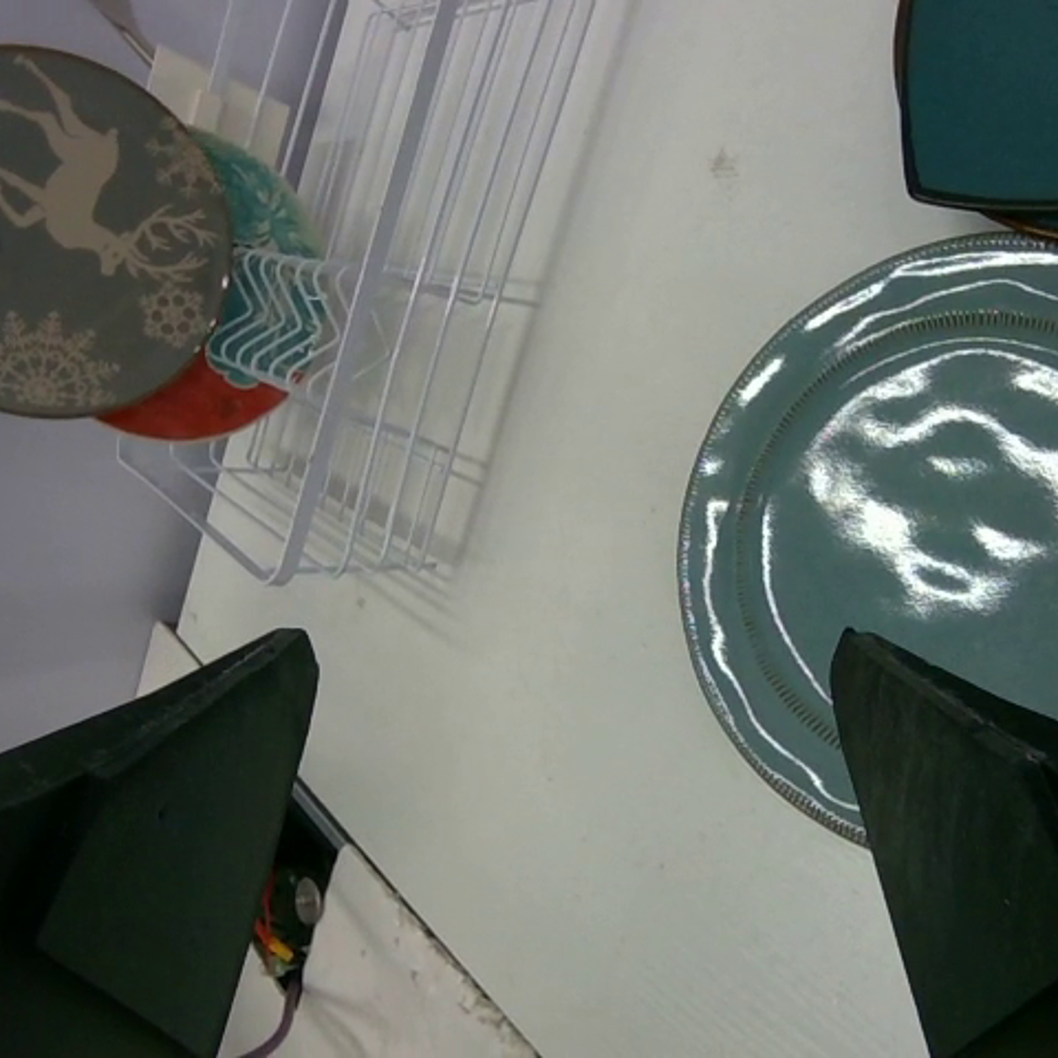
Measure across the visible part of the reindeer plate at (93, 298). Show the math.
Real size: about 20.6 cm
Edge pixels: (50, 51), (50, 415)
Size in pixels = 415 - 51 = 364 px
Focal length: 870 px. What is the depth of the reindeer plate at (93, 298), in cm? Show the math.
Distance from the camera = focal length * real size / size in pixels = 870 * 20.6 / 364 = 49.2 cm
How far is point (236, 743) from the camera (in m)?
0.117
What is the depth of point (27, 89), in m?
0.481
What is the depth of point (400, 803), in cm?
52.4
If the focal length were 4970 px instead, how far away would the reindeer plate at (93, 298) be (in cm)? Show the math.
Distance from the camera = focal length * real size / size in pixels = 4970 * 20.6 / 364 = 281.3 cm
